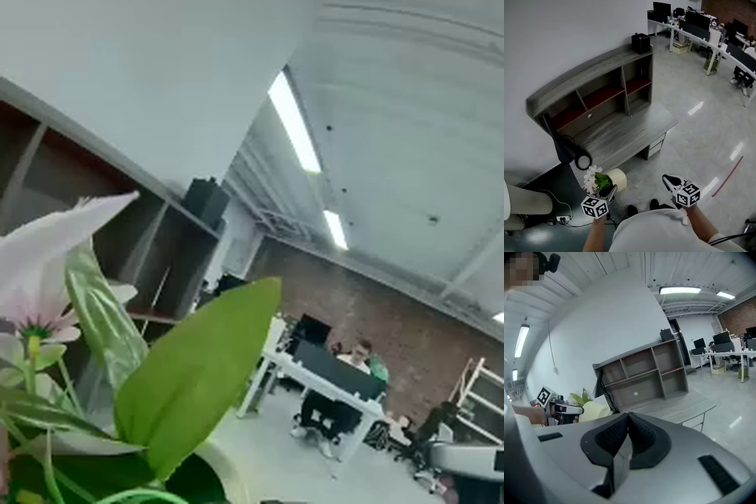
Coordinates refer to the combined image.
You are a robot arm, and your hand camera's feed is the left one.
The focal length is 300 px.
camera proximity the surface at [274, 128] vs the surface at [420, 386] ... the surface at [274, 128]
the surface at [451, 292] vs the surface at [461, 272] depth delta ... 0.69 meters
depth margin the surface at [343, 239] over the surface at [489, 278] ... 1.26 meters
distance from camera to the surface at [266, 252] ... 5.72 meters
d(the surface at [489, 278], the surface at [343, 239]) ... 2.16 meters
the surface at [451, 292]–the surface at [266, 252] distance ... 3.28 meters
